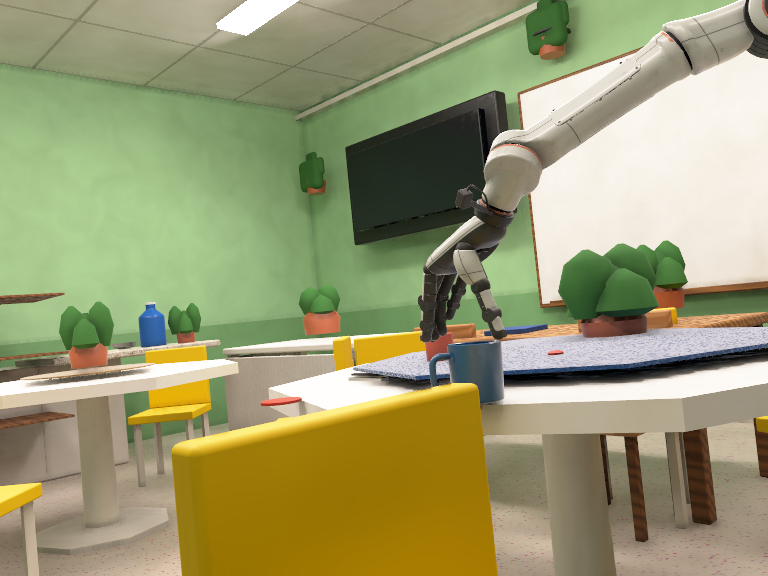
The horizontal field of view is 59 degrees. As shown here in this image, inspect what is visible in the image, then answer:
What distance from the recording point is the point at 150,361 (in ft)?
14.792

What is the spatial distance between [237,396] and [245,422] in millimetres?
209

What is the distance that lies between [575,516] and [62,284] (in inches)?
201.31

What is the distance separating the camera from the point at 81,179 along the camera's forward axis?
5.874 meters

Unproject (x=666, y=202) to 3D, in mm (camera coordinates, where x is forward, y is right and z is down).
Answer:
(4548, 1880, -569)

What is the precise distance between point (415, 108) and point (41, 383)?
4.223 m

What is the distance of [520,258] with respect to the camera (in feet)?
18.170

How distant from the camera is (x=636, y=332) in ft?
6.581

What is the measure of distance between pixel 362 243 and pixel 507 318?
1.677 m

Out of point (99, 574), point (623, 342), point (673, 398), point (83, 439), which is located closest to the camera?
point (673, 398)

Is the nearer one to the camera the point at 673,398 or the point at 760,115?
the point at 673,398

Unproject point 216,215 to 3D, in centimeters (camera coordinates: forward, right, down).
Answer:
(673.3, -165.1, -71.4)

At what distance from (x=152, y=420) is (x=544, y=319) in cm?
296.9

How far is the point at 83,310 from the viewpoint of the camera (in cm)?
578.3

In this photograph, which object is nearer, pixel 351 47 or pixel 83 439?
pixel 83 439

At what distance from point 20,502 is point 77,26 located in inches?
154.86

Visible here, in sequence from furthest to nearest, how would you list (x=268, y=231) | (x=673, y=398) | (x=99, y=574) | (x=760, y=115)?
(x=268, y=231) → (x=760, y=115) → (x=99, y=574) → (x=673, y=398)

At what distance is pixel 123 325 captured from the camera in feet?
19.696

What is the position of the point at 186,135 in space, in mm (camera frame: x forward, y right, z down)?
(6593, -1906, -1471)

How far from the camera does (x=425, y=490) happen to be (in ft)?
2.571

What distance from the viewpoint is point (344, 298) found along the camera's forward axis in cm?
717.7

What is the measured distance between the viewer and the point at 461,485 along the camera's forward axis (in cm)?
82.6
